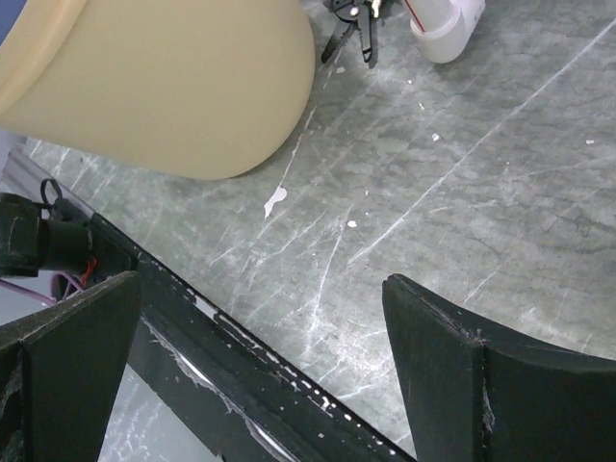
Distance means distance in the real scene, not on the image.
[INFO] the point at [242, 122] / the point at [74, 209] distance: 36.2 cm
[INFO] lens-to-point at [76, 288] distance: 52.5 cm
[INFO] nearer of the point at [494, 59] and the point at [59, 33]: The point at [59, 33]
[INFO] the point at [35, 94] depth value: 20.4 cm
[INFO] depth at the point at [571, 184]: 28.6 cm
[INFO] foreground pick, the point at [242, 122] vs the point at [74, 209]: The point at [242, 122]
